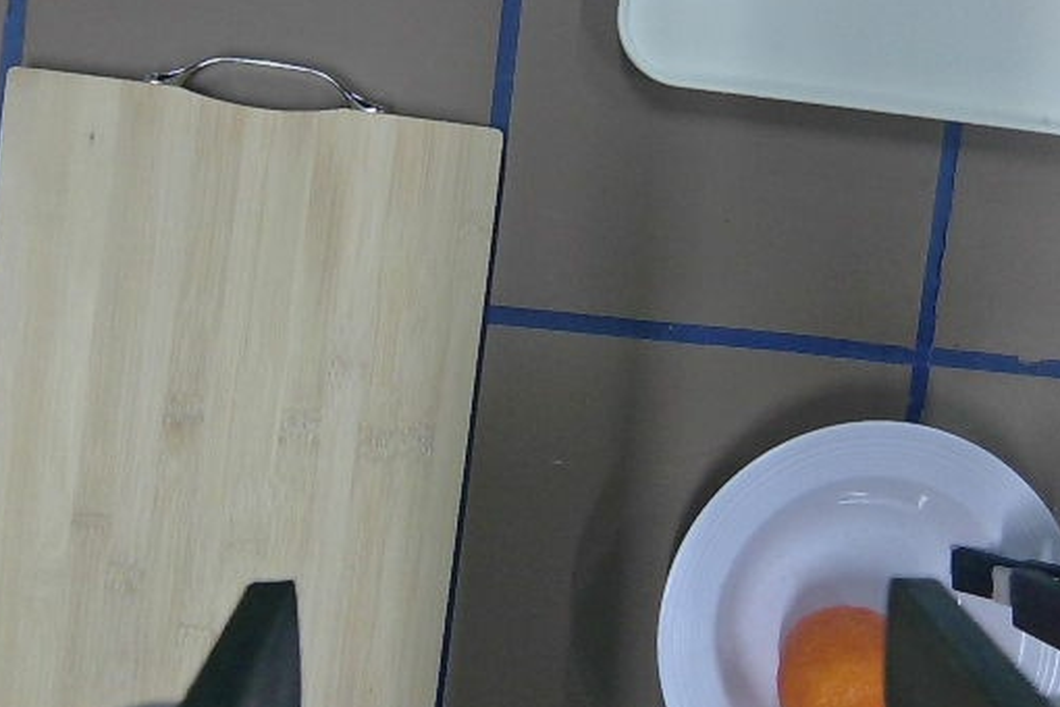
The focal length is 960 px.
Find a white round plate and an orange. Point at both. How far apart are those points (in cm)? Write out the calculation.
White round plate: pixel (851, 506), depth ≈ 50.3 cm
Orange: pixel (832, 656), depth ≈ 47.8 cm
Gap across the image ≈ 7.0 cm
Depth gap = 50.3 − 47.8 = 2.5 cm
Distance = √(gap across the image² + depth gap²) = √(7.0² + 2.5²) = 7.4 cm
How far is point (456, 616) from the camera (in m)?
0.51
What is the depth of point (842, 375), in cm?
52.1
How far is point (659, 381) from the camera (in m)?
0.51
